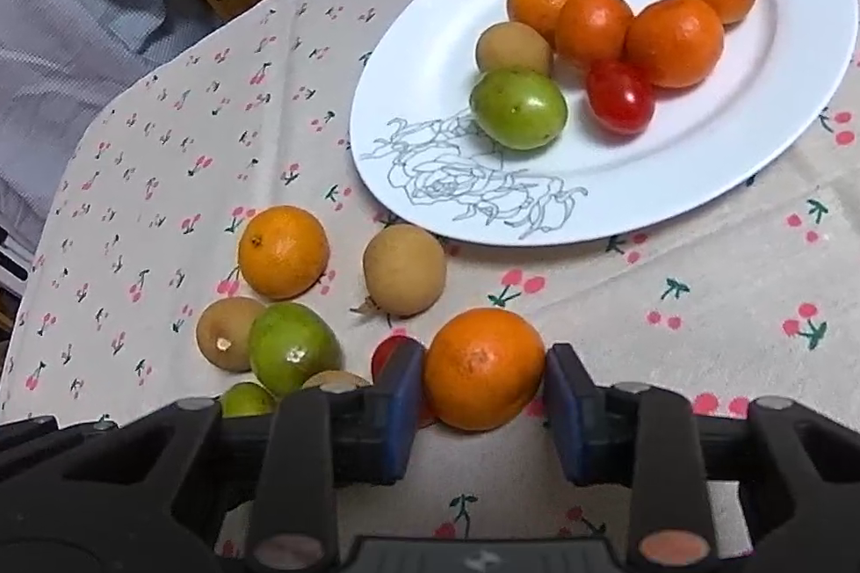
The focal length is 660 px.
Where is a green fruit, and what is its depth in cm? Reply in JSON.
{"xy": [521, 107], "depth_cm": 21.1}
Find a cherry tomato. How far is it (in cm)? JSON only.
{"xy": [618, 91], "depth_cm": 20.1}
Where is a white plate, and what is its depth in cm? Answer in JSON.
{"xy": [423, 159], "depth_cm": 23.6}
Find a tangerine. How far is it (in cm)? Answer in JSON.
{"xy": [481, 369], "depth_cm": 14.0}
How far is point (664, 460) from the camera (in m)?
0.08
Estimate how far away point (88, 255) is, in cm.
33.6
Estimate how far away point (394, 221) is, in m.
0.24
